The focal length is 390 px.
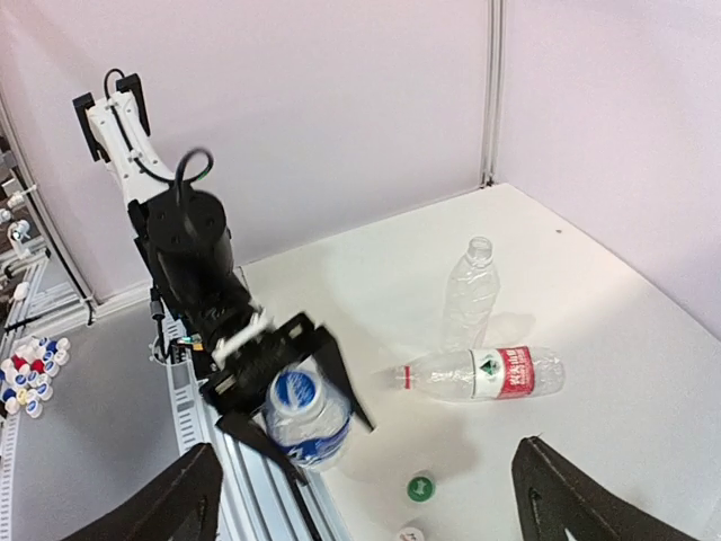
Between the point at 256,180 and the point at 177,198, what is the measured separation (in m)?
0.507

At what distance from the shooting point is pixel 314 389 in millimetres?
210

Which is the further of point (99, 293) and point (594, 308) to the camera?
point (99, 293)

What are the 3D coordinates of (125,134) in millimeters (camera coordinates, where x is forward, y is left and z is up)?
(342, 255, 145)

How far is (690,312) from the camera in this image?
21.50 inches

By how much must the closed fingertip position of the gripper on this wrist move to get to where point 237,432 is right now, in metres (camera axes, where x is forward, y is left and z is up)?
(0.144, 0.087, -0.059)

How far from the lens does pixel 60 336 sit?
0.628 metres

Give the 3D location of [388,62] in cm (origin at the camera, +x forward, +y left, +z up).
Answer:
(70.9, -5.3, 42.2)

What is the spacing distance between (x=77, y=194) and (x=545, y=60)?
38.36 inches

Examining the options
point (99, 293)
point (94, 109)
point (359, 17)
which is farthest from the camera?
point (99, 293)

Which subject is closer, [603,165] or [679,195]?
[679,195]

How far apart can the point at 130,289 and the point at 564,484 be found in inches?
33.47

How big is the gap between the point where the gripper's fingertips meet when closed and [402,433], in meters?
0.404

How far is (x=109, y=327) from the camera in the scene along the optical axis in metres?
0.641

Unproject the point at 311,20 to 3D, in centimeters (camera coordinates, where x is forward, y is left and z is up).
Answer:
(59.2, 9.2, 44.9)

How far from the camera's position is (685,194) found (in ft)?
1.631

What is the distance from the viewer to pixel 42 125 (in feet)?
1.522

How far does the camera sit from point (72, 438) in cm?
45.0

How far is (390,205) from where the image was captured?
92.6 cm

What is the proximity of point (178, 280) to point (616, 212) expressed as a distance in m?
0.774

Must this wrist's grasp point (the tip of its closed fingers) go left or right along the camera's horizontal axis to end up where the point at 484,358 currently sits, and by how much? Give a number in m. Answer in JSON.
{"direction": "right", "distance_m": 0.157}

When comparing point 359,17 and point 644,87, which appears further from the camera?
point 359,17

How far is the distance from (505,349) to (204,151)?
0.614 metres

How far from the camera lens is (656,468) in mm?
357

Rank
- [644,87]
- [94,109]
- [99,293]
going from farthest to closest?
1. [99,293]
2. [644,87]
3. [94,109]

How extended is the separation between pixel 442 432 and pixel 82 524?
1.697 feet

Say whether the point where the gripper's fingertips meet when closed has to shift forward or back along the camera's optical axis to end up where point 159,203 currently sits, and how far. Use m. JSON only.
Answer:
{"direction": "forward", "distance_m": 0.149}
